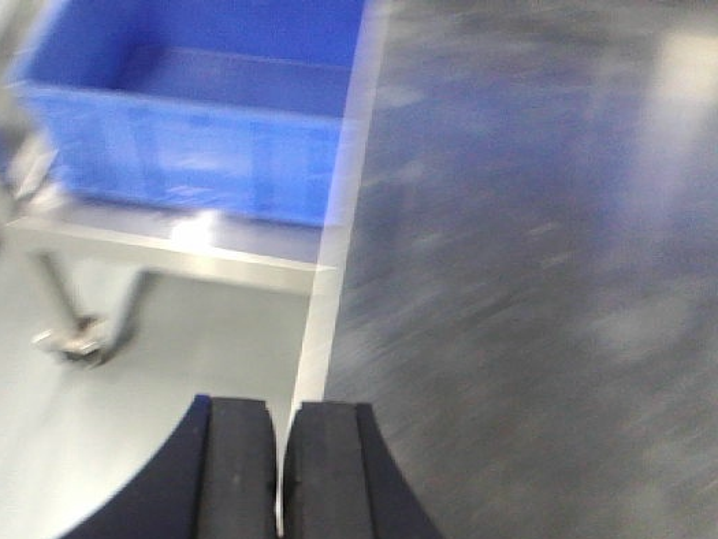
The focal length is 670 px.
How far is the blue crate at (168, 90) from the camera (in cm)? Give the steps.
True span ~ 44.8 cm
Endpoints: (12, 70), (343, 113)
Span in the image = sqrt((343 - 12)**2 + (113 - 70)**2) = 334 px
Distance from the camera = focal length * true span / span in the image = 670 * 44.8 / 334 = 89.9 cm
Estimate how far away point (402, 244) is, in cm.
31.7
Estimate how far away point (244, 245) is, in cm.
82.4
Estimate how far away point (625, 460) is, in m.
0.259
